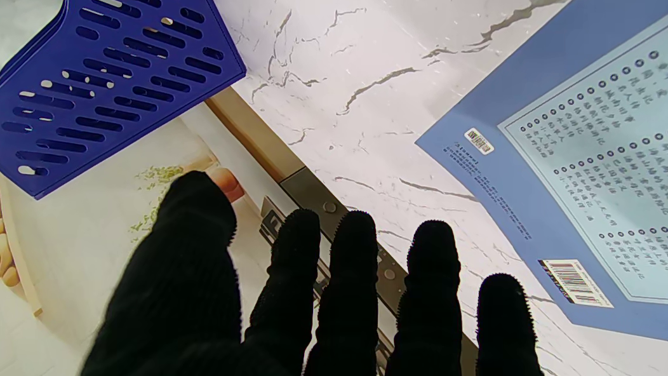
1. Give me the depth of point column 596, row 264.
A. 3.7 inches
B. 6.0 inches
B
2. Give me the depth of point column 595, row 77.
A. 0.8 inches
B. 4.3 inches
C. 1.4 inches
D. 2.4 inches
B
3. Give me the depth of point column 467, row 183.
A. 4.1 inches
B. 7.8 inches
B
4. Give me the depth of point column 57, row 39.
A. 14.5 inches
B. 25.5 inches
A
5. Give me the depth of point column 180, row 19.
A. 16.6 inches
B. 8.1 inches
A
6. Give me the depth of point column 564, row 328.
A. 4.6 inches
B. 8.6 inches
B
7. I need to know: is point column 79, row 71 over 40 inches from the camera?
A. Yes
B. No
B
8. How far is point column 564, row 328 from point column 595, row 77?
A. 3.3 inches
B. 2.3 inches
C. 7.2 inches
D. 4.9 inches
C
